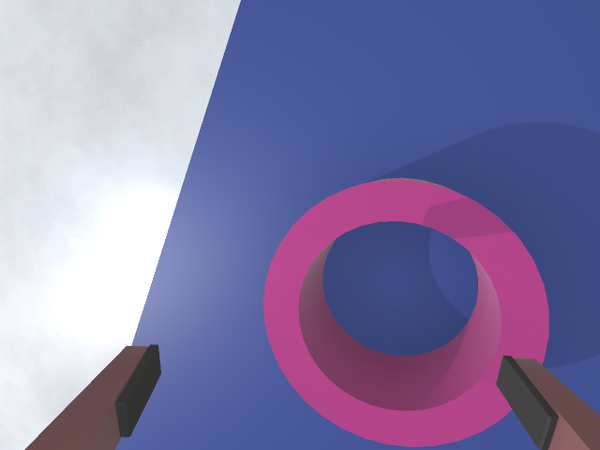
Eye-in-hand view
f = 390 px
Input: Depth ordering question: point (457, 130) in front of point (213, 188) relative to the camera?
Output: yes
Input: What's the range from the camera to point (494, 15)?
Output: approx. 17cm
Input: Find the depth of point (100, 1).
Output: approx. 22cm
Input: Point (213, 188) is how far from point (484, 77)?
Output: approx. 14cm
